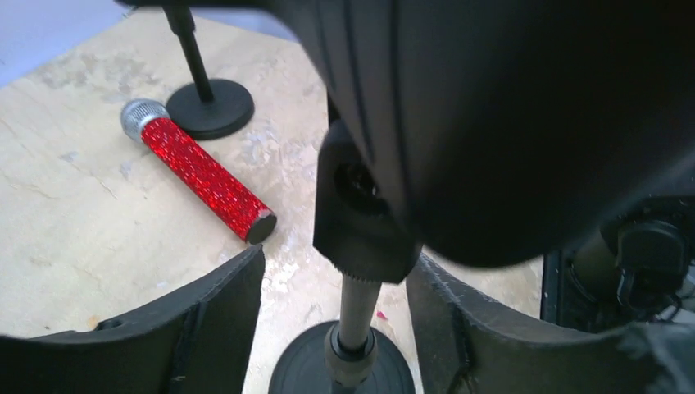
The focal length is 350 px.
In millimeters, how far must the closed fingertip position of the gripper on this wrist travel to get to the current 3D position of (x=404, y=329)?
182

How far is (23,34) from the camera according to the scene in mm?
500

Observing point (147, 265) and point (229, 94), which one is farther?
point (229, 94)

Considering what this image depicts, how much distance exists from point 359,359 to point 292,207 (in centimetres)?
24.2

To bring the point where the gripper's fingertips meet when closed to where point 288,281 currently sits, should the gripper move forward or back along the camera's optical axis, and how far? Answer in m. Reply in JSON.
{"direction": "forward", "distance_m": 0.172}

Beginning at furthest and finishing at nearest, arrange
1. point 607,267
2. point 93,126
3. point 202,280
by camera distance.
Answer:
point 93,126 → point 607,267 → point 202,280

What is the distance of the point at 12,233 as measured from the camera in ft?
1.100

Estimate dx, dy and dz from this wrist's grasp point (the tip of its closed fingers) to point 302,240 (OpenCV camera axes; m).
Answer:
(-0.041, 0.016, 0.200)

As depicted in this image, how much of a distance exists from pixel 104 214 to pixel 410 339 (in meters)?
0.322

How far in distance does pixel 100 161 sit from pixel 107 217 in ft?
0.280

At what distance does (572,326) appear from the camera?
0.299 meters

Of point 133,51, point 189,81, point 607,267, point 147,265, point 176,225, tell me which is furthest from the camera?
point 133,51

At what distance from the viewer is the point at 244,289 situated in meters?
0.122

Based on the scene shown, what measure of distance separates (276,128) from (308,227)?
156 mm

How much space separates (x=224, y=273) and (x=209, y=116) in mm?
367

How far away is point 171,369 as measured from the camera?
0.073 m

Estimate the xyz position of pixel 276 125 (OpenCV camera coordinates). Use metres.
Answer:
(-0.097, -0.095, 0.448)

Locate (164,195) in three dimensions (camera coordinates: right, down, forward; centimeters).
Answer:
(-20.0, -0.5, 37.2)

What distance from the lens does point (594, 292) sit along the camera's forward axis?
0.309 m

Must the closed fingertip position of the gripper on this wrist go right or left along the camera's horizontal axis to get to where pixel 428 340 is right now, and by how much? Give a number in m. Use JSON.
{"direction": "right", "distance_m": 0.031}

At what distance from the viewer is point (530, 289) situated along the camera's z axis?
0.329m

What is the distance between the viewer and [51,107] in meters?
0.448

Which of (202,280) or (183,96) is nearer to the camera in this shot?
(202,280)

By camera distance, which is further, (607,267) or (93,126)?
(93,126)

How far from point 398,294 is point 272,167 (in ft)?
0.656

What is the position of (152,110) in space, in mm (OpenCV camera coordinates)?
(-222, -99, 387)

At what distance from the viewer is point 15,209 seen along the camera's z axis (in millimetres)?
352
